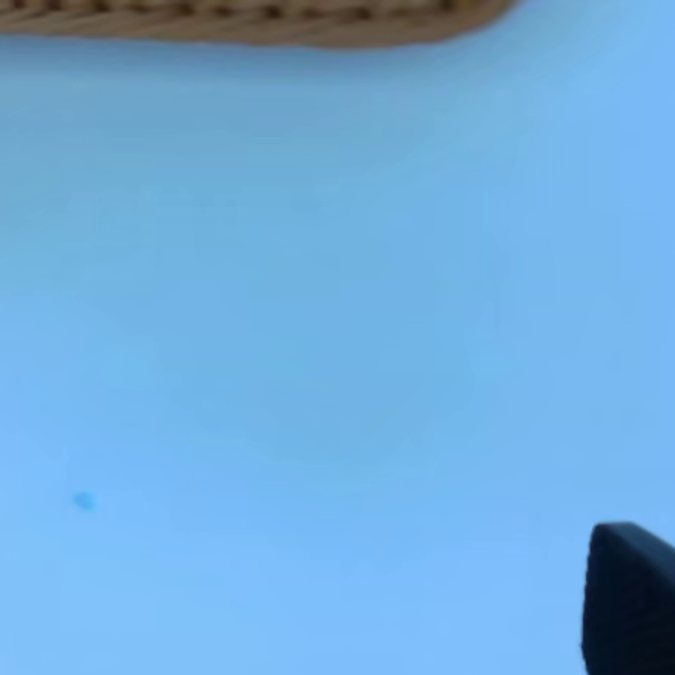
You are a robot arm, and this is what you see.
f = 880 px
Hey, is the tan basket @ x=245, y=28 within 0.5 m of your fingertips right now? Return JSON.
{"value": true}
